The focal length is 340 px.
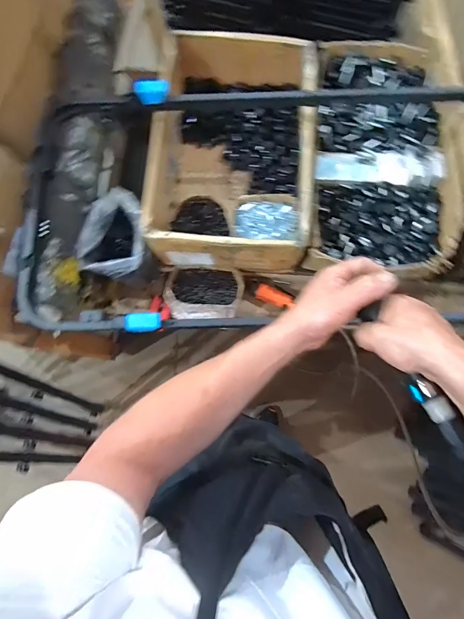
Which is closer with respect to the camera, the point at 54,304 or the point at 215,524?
the point at 215,524

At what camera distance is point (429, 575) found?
123.9 centimetres

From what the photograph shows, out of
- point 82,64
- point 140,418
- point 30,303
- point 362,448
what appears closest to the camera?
point 140,418

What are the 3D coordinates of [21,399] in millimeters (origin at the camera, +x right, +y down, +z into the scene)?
(-926, 393, 1551)

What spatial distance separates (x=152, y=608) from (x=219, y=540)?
0.241 feet

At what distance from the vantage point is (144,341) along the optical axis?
1498 mm

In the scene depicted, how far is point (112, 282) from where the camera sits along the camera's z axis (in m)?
0.901

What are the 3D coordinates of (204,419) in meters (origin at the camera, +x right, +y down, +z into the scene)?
(-0.031, 0.127, 0.397)

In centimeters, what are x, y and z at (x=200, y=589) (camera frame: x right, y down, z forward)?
(-2.3, 20.5, 25.3)

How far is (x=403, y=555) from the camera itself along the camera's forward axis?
1.303 m

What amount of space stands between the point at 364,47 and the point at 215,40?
0.372 metres

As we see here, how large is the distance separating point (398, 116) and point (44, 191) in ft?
2.792

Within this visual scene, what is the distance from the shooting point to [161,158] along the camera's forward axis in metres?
0.740

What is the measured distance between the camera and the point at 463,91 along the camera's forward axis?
30.22 inches

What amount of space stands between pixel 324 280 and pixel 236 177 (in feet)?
1.945

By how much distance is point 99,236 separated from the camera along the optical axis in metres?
0.760

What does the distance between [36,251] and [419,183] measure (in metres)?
0.837

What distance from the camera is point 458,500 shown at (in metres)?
1.280

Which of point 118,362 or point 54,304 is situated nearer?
point 54,304

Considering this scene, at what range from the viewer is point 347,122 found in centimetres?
84.4

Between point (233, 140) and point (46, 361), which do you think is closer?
point (233, 140)

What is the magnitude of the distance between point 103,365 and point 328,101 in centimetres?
126.7

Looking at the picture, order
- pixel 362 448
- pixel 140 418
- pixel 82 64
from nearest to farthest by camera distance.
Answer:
pixel 140 418, pixel 82 64, pixel 362 448
